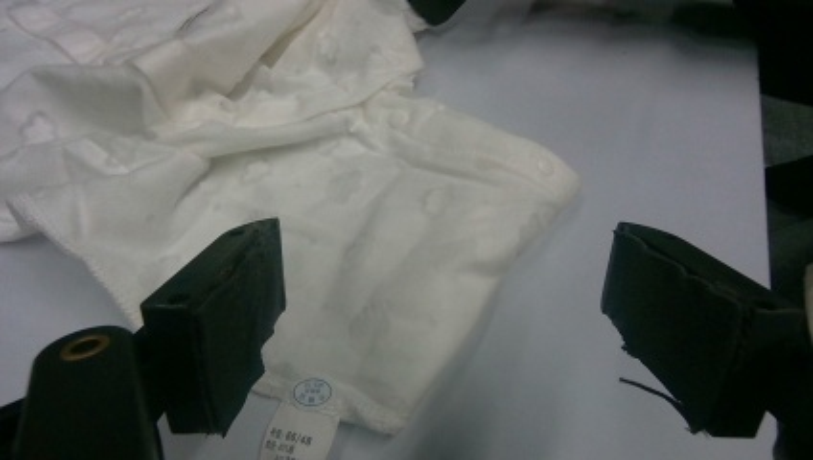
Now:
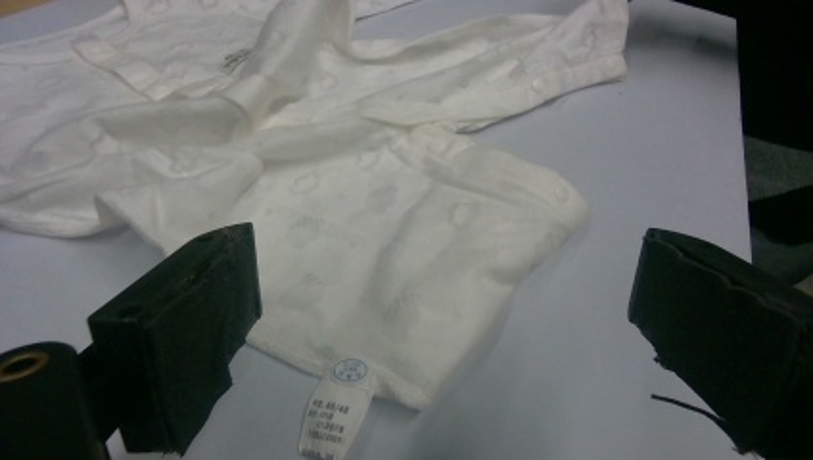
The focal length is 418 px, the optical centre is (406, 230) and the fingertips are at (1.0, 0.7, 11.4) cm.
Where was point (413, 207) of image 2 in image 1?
[380, 195]
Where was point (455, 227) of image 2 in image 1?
[428, 216]
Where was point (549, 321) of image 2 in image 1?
[536, 317]
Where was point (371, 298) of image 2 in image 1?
[335, 304]
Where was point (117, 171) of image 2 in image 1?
[47, 165]
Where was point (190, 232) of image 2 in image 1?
[127, 237]
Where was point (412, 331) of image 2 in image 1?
[382, 343]
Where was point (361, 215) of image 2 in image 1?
[321, 205]
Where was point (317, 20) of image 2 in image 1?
out of view
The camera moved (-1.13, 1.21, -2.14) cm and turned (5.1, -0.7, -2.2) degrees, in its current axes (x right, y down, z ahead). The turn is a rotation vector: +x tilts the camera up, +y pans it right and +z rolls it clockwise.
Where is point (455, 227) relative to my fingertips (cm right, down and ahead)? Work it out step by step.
Match in image 1: (428, 216)
Lens distortion: small
Without the rotation = (428, 216) rotated by (-5.1, 0.7, 2.2) degrees = (433, 254)
Shift in y = 254 - 227 = 27 px
Pixels from centre = 254 - 230 = 24 px
Depth = (focal length · move down - pixels from centre · move ahead) / shift = (418 · 1.21 - 24 · (-2.14)) / 27 = (505.78 - (-51.36)) / 27 = 557.14 / 27 = 20.6 cm
Right of the camera = (x - centre x) · depth / focal length = (455 - 406) · 20.6 / 418 = 2.4 cm
Down from the camera = (y - centre y) · depth / focal length = (227 - 230) · 20.6 / 418 = -0.1 cm
Offset = (right, down, depth) - fingertips = (2.4, -0.1, 20.6) - (1.0, 0.7, 11.4) = (1.4, -0.8, 9.2) cm
If I closed now, would that point be between the fingertips? no
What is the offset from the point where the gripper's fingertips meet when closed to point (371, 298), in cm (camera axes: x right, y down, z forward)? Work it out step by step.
Match in image 1: (335, 304)
Lens distortion: small
Without the rotation = (335, 304) rotated by (-5.1, 0.7, 2.2) degrees = (335, 340)
Shift in y = 340 - 298 = 42 px
Pixels from centre = 340 - 230 = 110 px
Depth = (focal length · move down - pixels from centre · move ahead) / shift = (418 · 1.21 - 110 · (-2.14)) / 42 = (505.78 - (-235.4)) / 42 = 741.18 / 42 = 17.6 cm
Right of the camera = (x - centre x) · depth / focal length = (371 - 406) · 17.6 / 418 = -1.5 cm
Down from the camera = (y - centre y) · depth / focal length = (298 - 230) · 17.6 / 418 = 2.9 cm
Offset = (right, down, depth) - fingertips = (-1.5, 2.9, 17.6) - (1.0, 0.7, 11.4) = (-2.5, 2.2, 6.2) cm
If I closed now, would that point be between the fingertips? no
